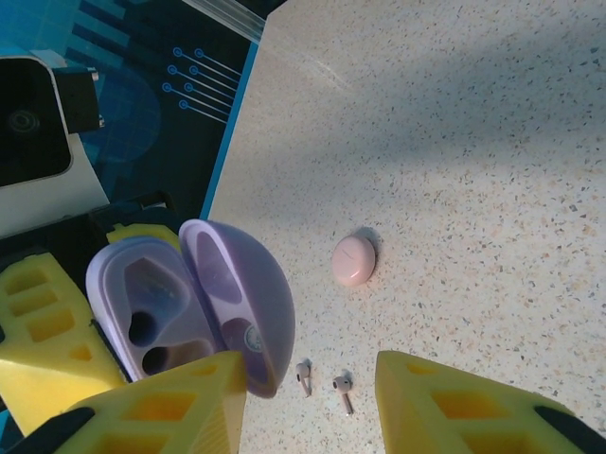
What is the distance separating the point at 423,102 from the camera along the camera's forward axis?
0.344m

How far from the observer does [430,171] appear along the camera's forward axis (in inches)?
12.56

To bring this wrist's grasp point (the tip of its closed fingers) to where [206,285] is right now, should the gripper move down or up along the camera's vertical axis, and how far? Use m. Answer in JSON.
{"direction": "up", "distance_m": 0.021}

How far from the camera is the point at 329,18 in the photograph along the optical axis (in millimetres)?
533

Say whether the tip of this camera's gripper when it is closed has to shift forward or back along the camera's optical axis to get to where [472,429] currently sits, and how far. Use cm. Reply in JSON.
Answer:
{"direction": "back", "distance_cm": 3.5}

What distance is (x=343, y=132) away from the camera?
1.426 ft

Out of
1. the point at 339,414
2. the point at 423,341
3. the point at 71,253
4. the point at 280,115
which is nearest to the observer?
the point at 71,253

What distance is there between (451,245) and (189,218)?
2.029 feet

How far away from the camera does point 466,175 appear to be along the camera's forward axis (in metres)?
0.289

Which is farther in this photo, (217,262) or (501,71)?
(501,71)

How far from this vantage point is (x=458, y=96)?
1.028 feet

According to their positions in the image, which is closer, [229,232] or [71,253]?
[229,232]

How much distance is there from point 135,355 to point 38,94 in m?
0.097

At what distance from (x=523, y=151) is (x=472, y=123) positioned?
0.053m

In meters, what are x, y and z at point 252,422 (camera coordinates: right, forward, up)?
(-0.062, 0.437, -0.227)

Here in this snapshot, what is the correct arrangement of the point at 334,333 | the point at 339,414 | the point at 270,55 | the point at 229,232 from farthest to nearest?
the point at 270,55, the point at 334,333, the point at 339,414, the point at 229,232

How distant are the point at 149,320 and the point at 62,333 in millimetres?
27

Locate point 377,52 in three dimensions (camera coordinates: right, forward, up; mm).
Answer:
(83, 421, 204)

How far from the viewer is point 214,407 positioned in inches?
2.60

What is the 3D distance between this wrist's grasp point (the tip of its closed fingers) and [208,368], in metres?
0.026

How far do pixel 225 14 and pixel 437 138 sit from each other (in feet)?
2.053

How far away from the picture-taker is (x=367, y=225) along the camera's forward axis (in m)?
0.364

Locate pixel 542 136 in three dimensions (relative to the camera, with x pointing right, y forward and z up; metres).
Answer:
(0.162, 0.249, 0.064)

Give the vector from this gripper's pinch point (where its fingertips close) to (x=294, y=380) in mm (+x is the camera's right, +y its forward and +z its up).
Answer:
(-11, 300, -125)

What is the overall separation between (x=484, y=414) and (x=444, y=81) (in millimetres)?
324

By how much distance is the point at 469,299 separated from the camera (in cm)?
26.3

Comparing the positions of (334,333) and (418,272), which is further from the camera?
(334,333)
